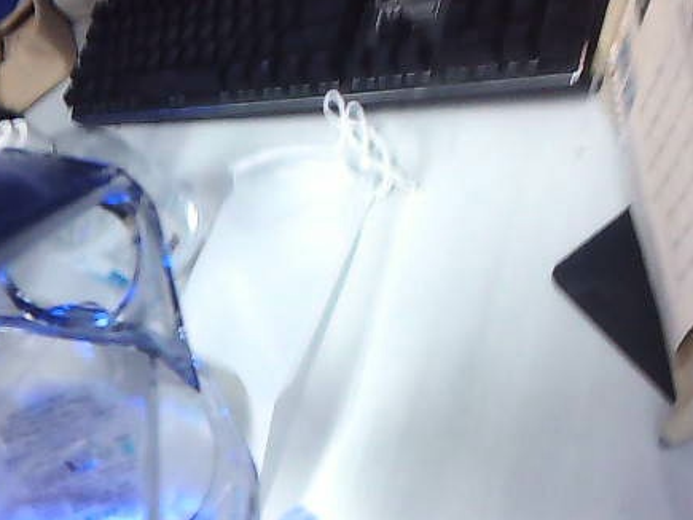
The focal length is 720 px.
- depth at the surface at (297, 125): 48.9 cm
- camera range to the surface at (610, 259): 34.5 cm
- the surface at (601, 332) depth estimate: 33.2 cm
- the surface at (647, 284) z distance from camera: 33.1 cm
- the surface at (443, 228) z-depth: 39.9 cm
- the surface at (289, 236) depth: 44.7 cm
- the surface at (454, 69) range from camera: 39.9 cm
